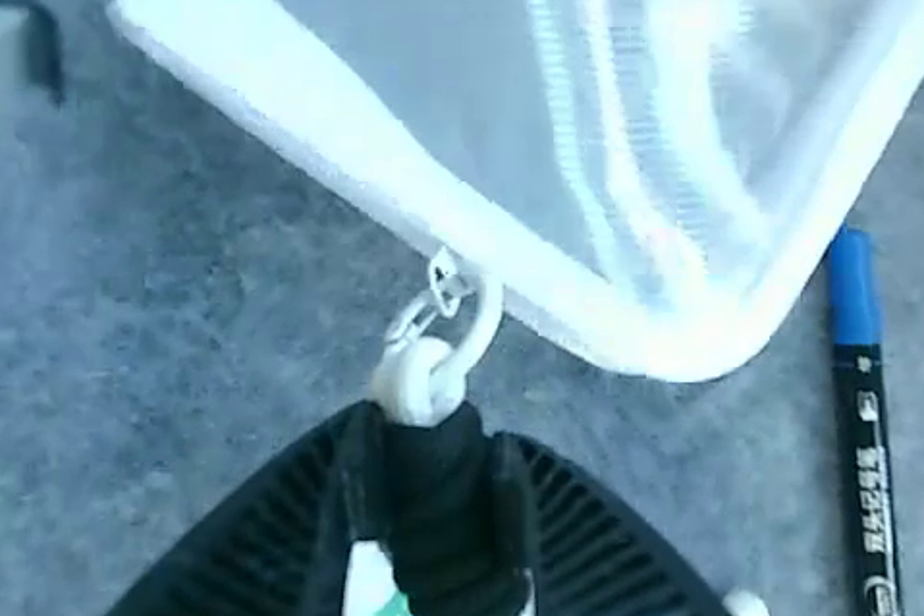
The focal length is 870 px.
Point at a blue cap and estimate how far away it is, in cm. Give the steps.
Location: (853, 294)
Edges: (847, 226), (859, 345)
Span in pixels = sqrt((859 - 847)^2 + (345 - 226)^2) = 120 px
Actual span: about 2.7 cm
Distance from the camera = focal length * actual span / span in pixels = 870 * 2.7 / 120 = 19.6 cm
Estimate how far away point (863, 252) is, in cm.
19.4
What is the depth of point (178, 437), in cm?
18.4
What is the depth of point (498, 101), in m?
0.179
